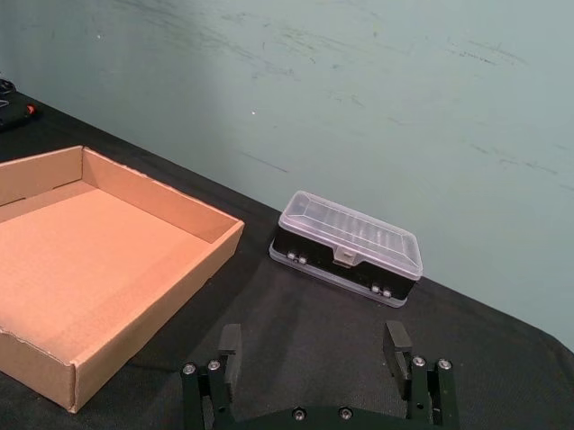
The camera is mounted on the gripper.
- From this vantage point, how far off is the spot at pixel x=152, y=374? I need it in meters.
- 0.227 meters.
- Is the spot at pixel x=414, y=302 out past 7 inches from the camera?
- Yes.
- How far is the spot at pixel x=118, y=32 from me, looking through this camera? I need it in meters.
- 0.762 meters.
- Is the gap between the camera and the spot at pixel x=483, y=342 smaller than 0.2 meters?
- No.
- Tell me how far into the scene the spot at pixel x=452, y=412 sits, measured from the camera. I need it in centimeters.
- 11.6 centimeters.
